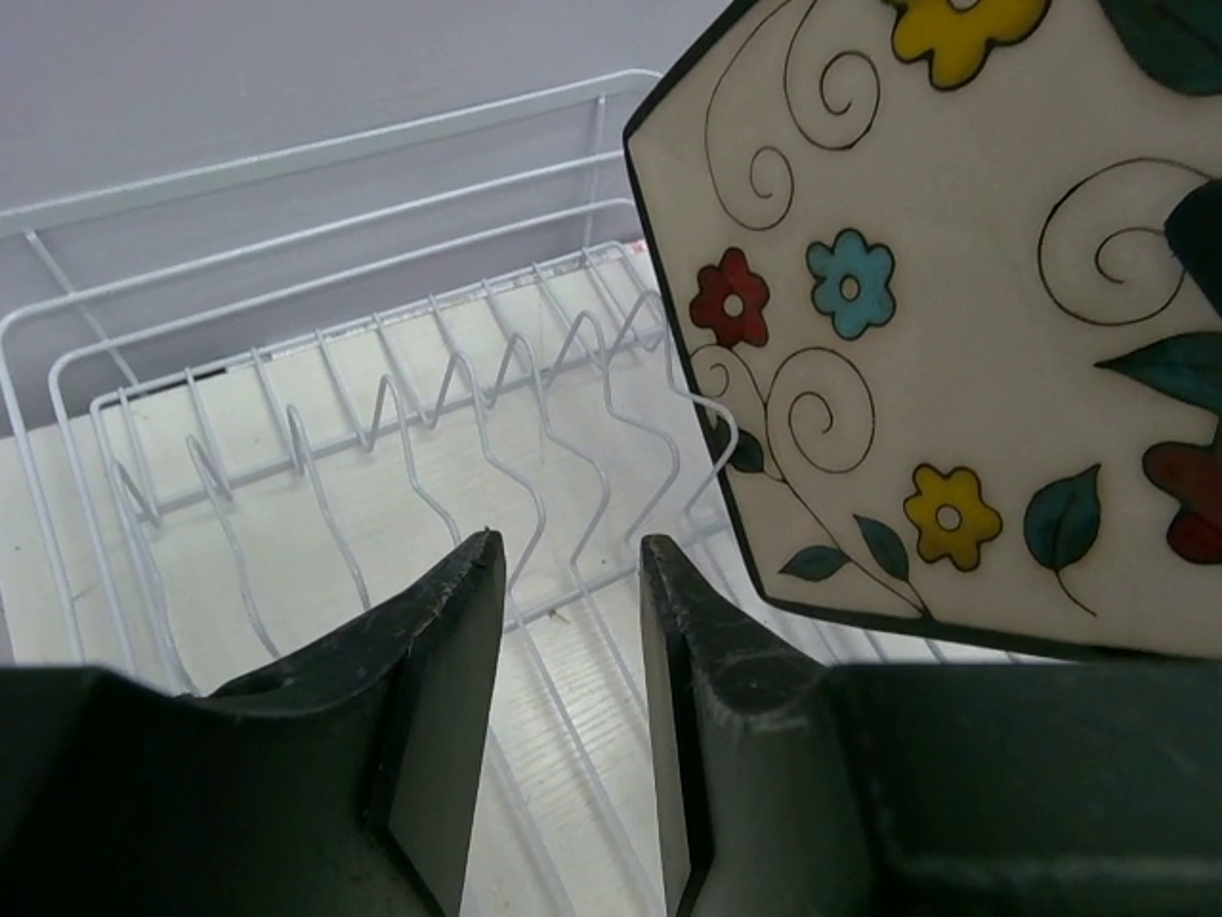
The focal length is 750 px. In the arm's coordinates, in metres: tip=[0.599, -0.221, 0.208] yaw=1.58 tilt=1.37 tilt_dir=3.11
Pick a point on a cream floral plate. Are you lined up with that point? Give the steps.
Cream floral plate: pixel (930, 214)
Spot straight below the gripper: (501, 708)
Offset right in the image ≈ 0.102 m
Offset up in the image ≈ 0.110 m
Image right, in the arm's axes = (cos(yaw), sin(yaw)) = (cos(1.58), sin(1.58)) = (-0.009, 1.000)
Image up, in the arm's axes = (-sin(yaw), cos(yaw)) = (-1.000, -0.009)
Move = offset right * image right + offset up * image up = 0.102 * (-0.009, 1.000) + 0.110 * (-1.000, -0.009) = (-0.111, 0.101) m
New position = tip + move = (0.599, -0.221) + (-0.111, 0.101) = (0.488, -0.120) m
Length of the move = sqrt((-0.111)^2 + 0.101^2) = 0.150 m
Lined up (within 0.02 m)? 0.150 >= 0.02, so no
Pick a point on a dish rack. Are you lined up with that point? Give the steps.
Dish rack: pixel (210, 511)
Spot straight below the gripper: (501, 708)
Offset right in the image ≈ -0.132 m
Offset up in the image ≈ 0.078 m
Image right, in the arm's axes = (cos(yaw), sin(yaw)) = (cos(1.58), sin(1.58)) = (-0.009, 1.000)
Image up, in the arm's axes = (-sin(yaw), cos(yaw)) = (-1.000, -0.009)
Move = offset right * image right + offset up * image up = -0.132 * (-0.009, 1.000) + 0.078 * (-1.000, -0.009) = (-0.077, -0.133) m
New position = tip + move = (0.599, -0.221) + (-0.077, -0.133) = (0.522, -0.354) m
Length of the move = sqrt((-0.077)^2 + (-0.133)^2) = 0.154 m
Lined up (within 0.02 m)? 0.154 >= 0.02, so no
